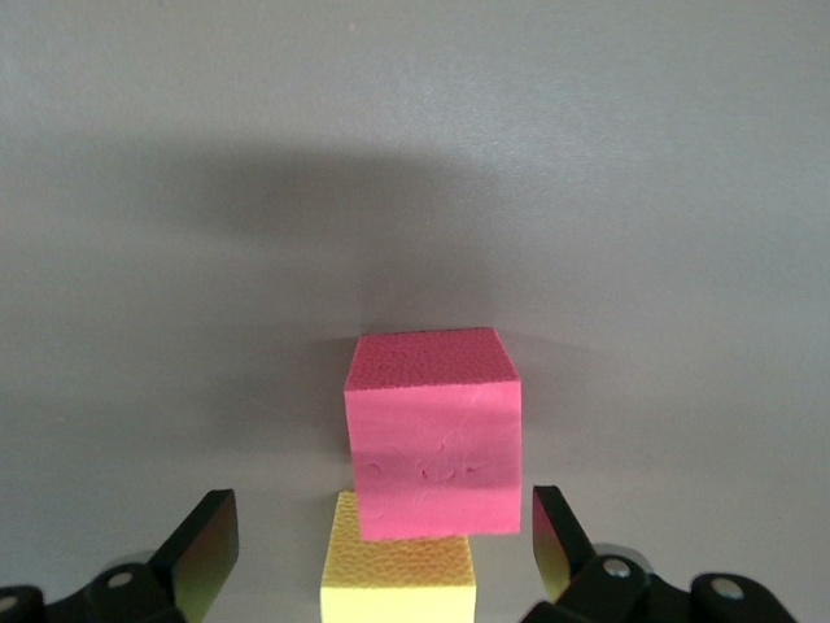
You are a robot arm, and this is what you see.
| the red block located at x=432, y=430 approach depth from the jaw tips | 10 millimeters |
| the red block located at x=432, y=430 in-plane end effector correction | 16 millimeters to the right / 19 millimeters up |
